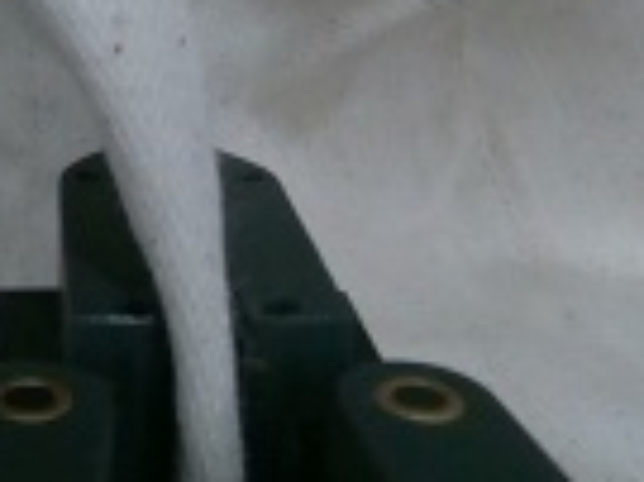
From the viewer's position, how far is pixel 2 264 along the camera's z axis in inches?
5.77

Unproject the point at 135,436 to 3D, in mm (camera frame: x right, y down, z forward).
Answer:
(-15, 15, 82)

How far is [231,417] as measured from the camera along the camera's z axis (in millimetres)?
81

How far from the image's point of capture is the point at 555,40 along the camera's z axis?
176mm

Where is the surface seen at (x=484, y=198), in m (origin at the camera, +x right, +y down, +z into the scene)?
(0.025, -0.007, 0.182)

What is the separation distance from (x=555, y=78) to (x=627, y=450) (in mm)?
58

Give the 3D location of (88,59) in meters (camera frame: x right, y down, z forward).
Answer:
(-0.018, -0.014, 0.078)

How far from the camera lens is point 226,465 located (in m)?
0.08

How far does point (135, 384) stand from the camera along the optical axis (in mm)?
81

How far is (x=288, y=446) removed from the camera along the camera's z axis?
8.3 cm

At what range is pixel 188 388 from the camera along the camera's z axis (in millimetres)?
81

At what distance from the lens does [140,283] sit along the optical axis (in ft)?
0.28

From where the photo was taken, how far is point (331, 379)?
0.08 meters

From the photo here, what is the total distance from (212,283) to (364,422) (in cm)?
1.7
